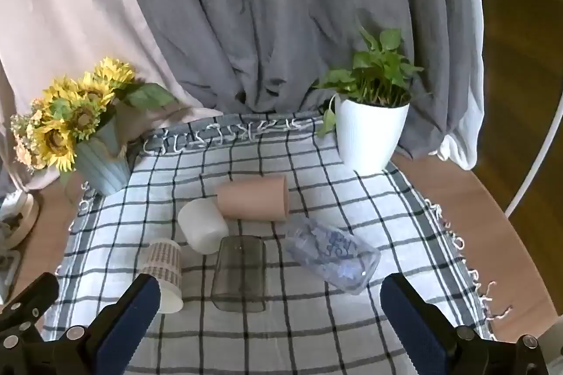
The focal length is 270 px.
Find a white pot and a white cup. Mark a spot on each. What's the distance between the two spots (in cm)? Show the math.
White pot: pixel (368, 131), depth: about 42.9 cm
White cup: pixel (203, 226), depth: about 37.2 cm
Offset in the image plane: about 30.4 cm
Depth offset = 42.9 - 37.2 = 5.7 cm
Total distance = sqrt(offset in the image plane^2 + depth offset^2) = sqrt(30.4^2 + 5.7^2) = 30.9 cm
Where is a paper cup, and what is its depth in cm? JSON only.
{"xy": [162, 263], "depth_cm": 33.0}
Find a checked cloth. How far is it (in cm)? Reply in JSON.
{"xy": [315, 368], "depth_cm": 27.5}
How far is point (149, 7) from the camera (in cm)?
40.0
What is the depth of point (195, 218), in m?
0.379
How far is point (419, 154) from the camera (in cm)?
52.1
